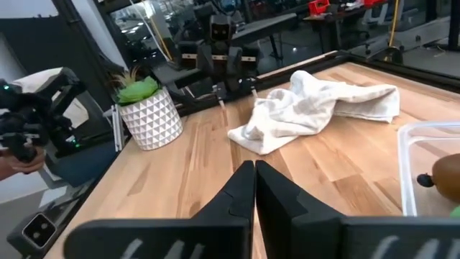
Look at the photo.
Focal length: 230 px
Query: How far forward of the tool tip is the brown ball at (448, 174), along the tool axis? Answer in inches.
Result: 3.7
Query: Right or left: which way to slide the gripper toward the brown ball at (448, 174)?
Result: right
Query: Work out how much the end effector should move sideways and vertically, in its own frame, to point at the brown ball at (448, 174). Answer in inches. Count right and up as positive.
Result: 7.5, -2.4
